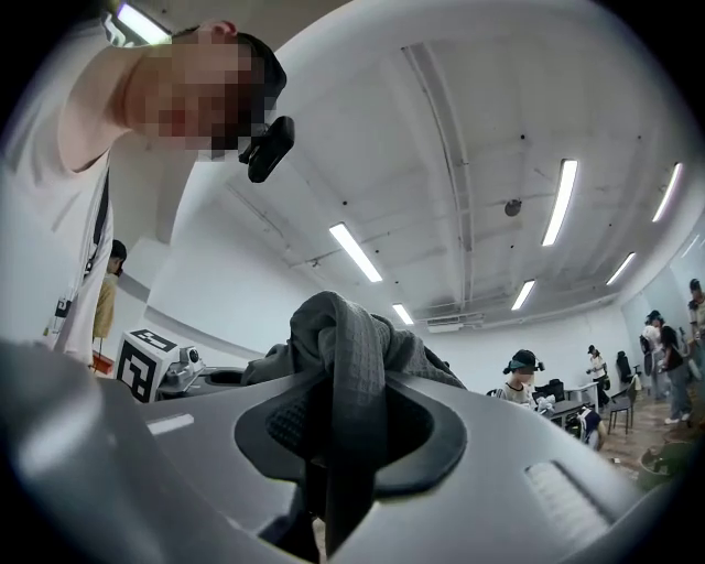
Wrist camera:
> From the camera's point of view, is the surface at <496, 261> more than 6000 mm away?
No
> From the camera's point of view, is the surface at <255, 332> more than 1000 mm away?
Yes
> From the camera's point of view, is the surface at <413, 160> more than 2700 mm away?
No
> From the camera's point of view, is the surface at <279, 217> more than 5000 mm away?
No
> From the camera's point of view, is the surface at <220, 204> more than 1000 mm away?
Yes
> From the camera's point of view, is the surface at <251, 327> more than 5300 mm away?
No
